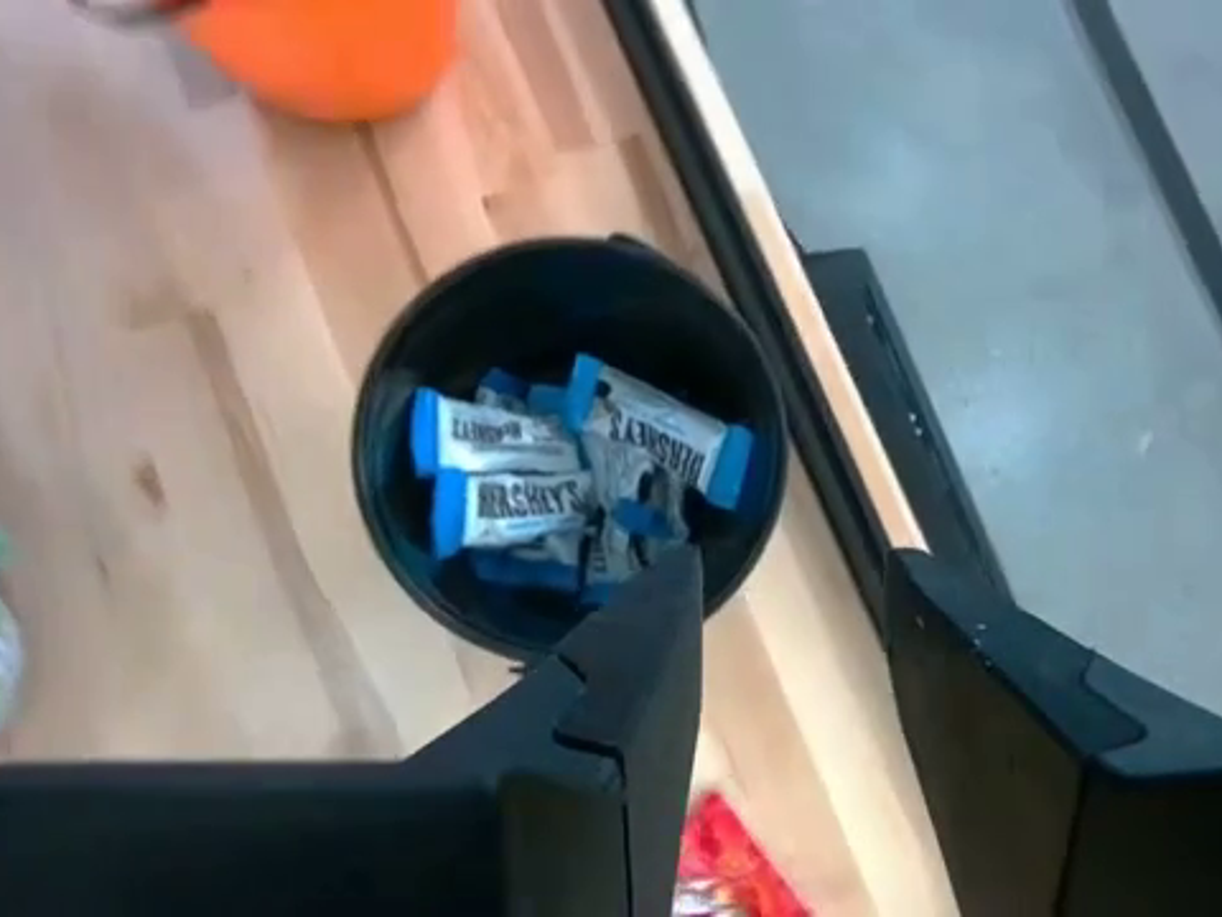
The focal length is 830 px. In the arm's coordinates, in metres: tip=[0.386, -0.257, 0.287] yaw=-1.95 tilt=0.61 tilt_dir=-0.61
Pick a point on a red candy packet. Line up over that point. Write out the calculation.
Red candy packet: at (716, 844)
Going straight down, the gripper lands at: (662, 639)
Error right in the image ≈ 0.026 m
Error up in the image ≈ -0.090 m
Image right, in the arm's axes = (cos(yaw), sin(yaw)) = (cos(-1.95), sin(-1.95)) = (-0.370, -0.929)
Image up, in the arm's axes = (-sin(yaw), cos(yaw)) = (0.929, -0.370)
Move = error right × image right + error up × image up = 0.026 × (-0.370, -0.929) + (-0.090) × (0.929, -0.370) = (-0.093, 0.009) m
New position = tip + move = (0.386, -0.257) + (-0.093, 0.009) = (0.293, -0.248) m
Distance to move = √((-0.093)² + 0.009²) = 0.093 m
Lined up to begin with (within 0.02 m)? 0.093 ≥ 0.02, so no
